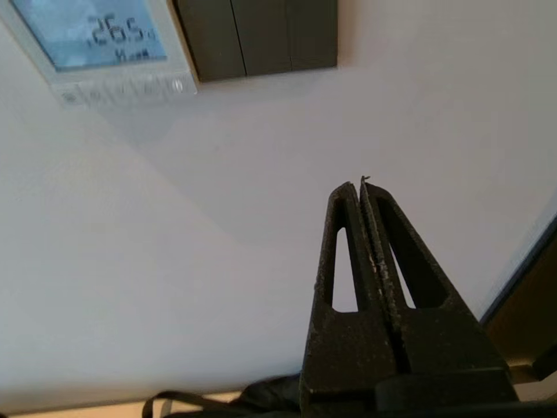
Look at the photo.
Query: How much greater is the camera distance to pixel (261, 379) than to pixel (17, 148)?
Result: ~17.3 inches.
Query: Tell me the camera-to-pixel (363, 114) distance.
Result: ~10.5 inches.
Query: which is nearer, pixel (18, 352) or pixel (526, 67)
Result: Pixel (526, 67).
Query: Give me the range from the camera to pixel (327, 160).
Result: ~11.9 inches.
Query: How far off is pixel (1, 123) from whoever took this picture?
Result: ~10.8 inches.
